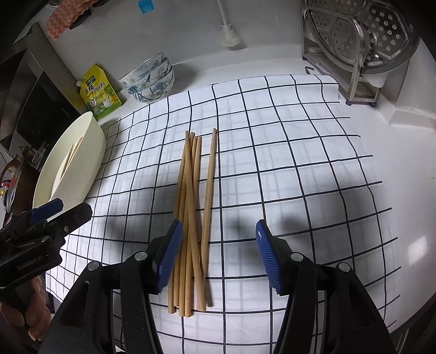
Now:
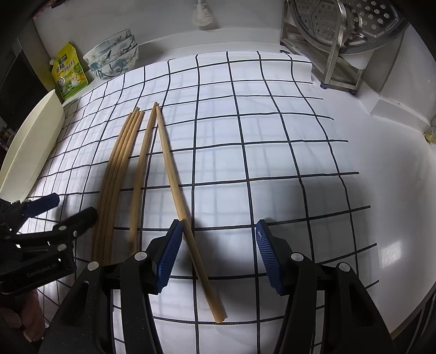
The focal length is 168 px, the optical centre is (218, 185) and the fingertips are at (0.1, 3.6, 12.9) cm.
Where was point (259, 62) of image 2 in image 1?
[295, 86]
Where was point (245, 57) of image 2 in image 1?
[282, 81]
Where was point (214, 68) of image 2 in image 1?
[255, 93]
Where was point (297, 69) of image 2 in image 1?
[326, 90]
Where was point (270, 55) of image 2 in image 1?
[302, 79]
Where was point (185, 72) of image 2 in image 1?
[230, 97]
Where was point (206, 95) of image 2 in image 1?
[255, 121]
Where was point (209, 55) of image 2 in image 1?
[249, 81]
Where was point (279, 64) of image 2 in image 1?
[312, 88]
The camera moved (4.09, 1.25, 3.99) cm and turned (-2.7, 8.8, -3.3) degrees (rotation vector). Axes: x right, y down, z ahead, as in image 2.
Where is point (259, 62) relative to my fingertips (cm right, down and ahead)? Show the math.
In image 1: (295, 86)
Lens distortion: too large to triangulate
Depth by eye ≈ 19.1 cm
Right of the camera ≈ 5.9 cm
Down from the camera ≈ -18.0 cm
Offset = (right, down, depth) − fingertips = (5.9, -18.0, 19.1) − (0.1, 3.6, 12.9) = (5.8, -21.6, 6.2) cm
Is that point where the fingertips would close? no
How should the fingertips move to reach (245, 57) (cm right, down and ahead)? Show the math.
In image 1: (282, 81)
Lens distortion: too large to triangulate
Depth by eye ≈ 19.0 cm
Right of the camera ≈ 3.9 cm
Down from the camera ≈ -18.9 cm
Offset = (right, down, depth) − fingertips = (3.9, -18.9, 19.0) − (0.1, 3.6, 12.9) = (3.8, -22.5, 6.1) cm
Is that point where the fingertips would close? no
